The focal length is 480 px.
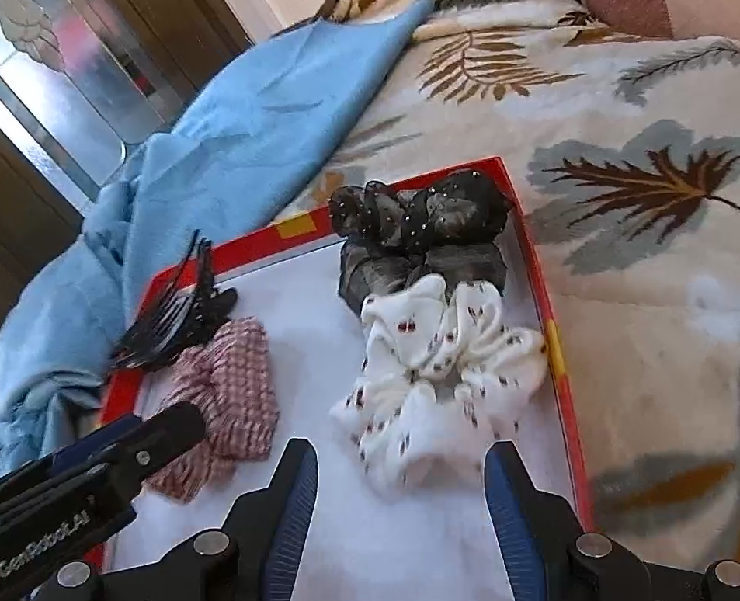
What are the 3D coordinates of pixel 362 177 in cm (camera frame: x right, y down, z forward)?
(-0.6, -9.3, 35.1)

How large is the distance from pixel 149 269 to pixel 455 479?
301mm

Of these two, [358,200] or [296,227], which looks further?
[296,227]

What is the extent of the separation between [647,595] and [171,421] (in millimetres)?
171

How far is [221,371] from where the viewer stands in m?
0.22

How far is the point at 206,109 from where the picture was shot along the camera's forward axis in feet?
2.02

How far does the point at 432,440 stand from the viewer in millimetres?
150

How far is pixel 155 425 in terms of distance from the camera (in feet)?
0.55

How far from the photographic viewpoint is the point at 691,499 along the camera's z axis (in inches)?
5.25

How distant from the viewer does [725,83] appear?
256 mm

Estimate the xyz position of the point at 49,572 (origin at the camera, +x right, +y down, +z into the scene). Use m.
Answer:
(-0.090, 0.072, 0.092)

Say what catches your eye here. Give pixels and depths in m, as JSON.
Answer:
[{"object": "dark grey scrunchie", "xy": [423, 228], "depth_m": 0.212}, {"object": "white dotted scrunchie", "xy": [439, 376], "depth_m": 0.170}, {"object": "red checked scrunchie", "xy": [237, 383], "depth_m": 0.219}, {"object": "blue cloth", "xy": [252, 135], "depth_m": 0.491}]

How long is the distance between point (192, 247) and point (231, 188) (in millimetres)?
153

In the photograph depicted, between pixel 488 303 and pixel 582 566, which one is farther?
pixel 488 303

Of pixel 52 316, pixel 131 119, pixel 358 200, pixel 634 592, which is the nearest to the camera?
pixel 634 592

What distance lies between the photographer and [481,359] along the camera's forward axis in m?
0.17

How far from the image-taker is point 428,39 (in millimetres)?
458

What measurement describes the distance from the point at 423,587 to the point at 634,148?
0.27m
